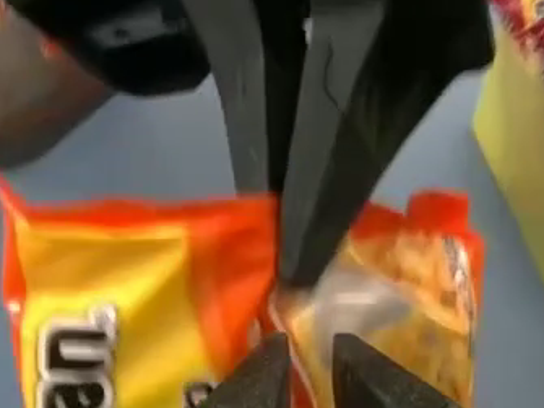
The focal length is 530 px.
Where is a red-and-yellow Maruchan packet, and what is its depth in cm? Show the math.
Pixel: (138, 277)
Edges: (9, 313), (257, 320)
Size in pixels = √((257 − 9)² + (320 − 313)²) = 248 px
Physical size ≈ 4.9 cm
Distance = focal length × physical size / size in pixels = 530 × 4.9 / 248 = 10.5 cm
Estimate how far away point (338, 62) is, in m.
0.11
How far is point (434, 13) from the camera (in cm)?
11.5
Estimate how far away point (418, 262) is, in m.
0.12
